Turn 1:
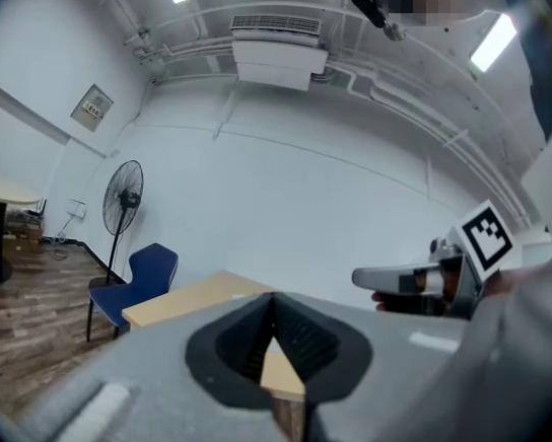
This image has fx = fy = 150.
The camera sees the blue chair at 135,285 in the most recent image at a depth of 81 cm.
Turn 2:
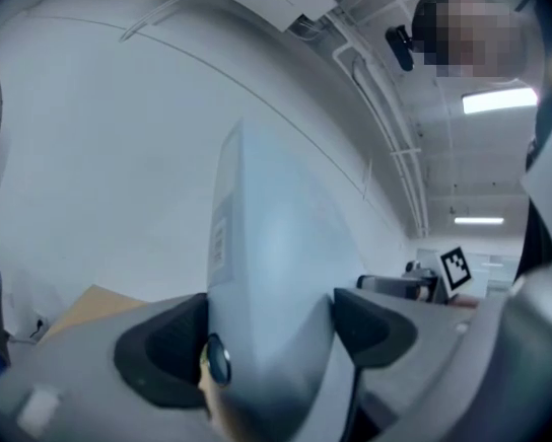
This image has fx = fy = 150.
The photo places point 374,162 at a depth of 198 cm.
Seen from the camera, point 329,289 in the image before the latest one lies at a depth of 123 cm.
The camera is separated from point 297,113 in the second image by 107 cm.
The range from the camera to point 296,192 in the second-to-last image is 137 cm.
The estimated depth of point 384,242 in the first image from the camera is 130 cm.
